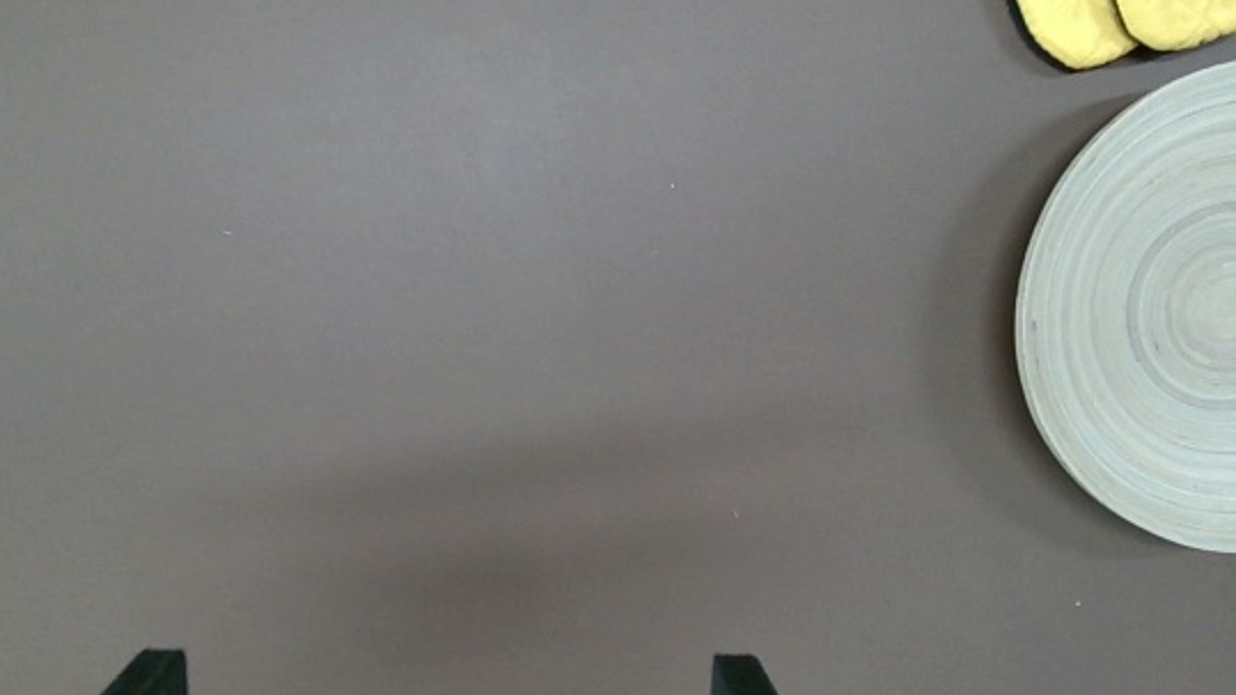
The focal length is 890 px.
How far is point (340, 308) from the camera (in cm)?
55.8
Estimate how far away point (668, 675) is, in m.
0.58
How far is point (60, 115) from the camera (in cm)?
54.9
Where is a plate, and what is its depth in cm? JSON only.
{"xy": [1127, 292], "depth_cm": 55.1}
